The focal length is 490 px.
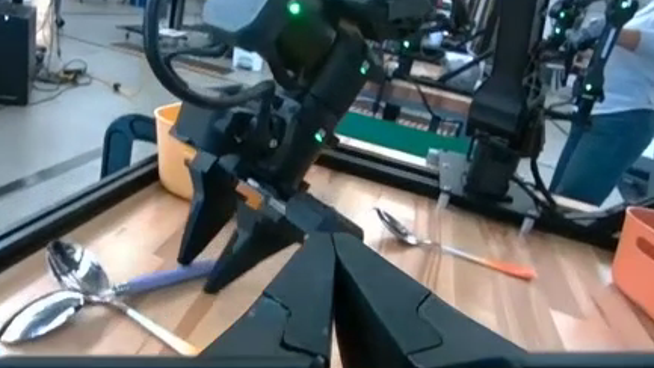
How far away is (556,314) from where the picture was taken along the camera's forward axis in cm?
45.9

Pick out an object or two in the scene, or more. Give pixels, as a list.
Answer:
- person (648, 47)

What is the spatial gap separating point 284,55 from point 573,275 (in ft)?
1.36

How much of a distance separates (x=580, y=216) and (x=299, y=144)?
0.46 meters

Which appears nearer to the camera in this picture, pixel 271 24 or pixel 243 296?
pixel 271 24

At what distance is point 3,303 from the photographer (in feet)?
0.98

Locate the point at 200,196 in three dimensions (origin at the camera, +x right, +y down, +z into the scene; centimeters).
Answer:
(-9.6, 1.0, 36.5)

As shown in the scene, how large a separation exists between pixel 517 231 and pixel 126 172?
18.38 inches

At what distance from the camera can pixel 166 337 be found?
0.31 meters

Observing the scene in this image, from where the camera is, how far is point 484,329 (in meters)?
0.07

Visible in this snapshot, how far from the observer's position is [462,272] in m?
0.49

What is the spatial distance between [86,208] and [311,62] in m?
0.24

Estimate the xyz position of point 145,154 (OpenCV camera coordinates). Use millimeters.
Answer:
(-219, -36, 573)

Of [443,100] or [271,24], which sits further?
[443,100]

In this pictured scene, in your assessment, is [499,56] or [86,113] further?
[86,113]

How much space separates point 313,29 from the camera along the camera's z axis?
1.034 feet

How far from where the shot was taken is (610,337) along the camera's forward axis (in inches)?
17.53

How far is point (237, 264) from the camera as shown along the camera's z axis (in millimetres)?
344
